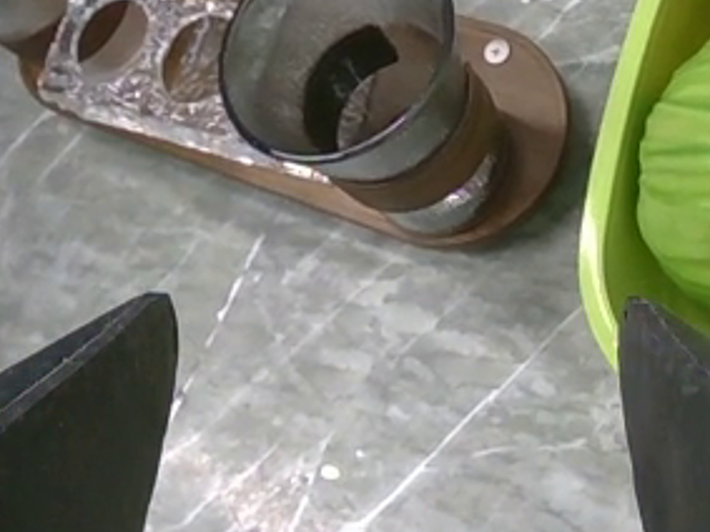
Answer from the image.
Q: Report the depth value at the tray @ (523, 91).
A: 40.1 cm
Q: Could you estimate how far the surface at (651, 340) is from the camera?
A: 12.6 cm
Q: i need the depth for the surface at (578, 101)
A: 41.9 cm
Q: Say the depth of the surface at (565, 89).
A: 39.9 cm
Q: How far does the surface at (553, 447) lie from the point of view of this shot?
A: 39.0 cm
Q: I'm wondering how far the surface at (565, 89) is from the tray @ (523, 91).
A: 1.8 cm
